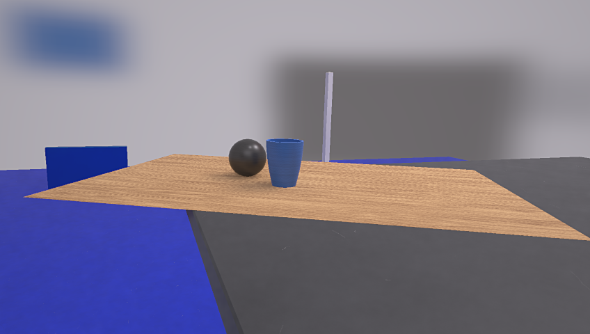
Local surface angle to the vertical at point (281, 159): 7°
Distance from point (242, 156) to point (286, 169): 9.5 cm
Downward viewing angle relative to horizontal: 10°
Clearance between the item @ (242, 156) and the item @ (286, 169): 3.1 cm
